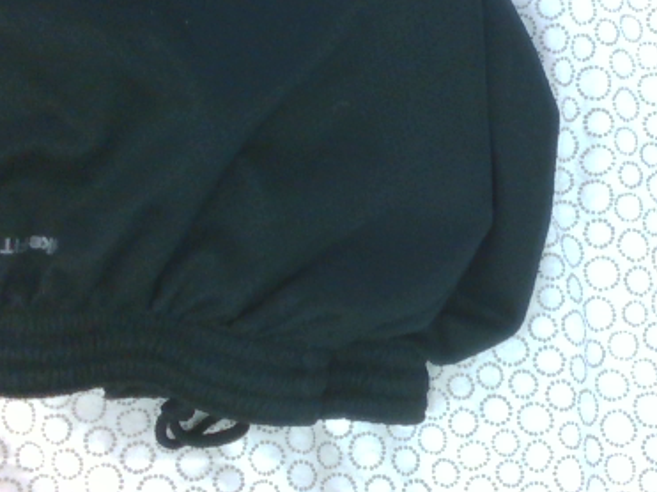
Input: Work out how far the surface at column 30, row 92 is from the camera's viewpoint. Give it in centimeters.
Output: about 35.0 centimeters
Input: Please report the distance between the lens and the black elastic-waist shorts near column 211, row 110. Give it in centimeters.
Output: about 34.8 centimeters
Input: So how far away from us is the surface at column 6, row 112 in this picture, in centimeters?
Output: about 34.9 centimeters
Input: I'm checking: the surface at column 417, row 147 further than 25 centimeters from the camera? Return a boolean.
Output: true
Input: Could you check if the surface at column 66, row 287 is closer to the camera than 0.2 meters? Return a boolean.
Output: false
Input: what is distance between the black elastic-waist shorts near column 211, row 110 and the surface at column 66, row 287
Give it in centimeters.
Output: about 7.2 centimeters
